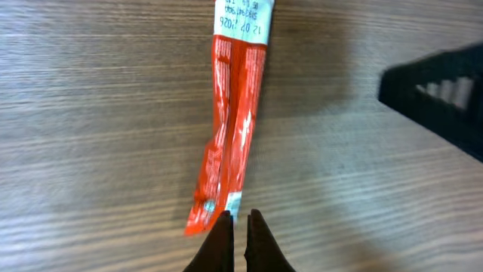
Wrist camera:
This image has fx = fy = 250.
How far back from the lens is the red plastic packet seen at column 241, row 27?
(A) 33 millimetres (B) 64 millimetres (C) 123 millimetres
(C)
